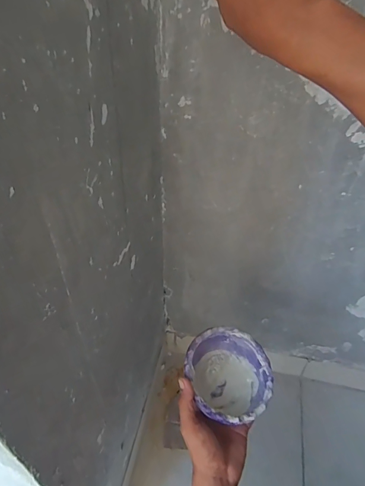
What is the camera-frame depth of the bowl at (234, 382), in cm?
51.3
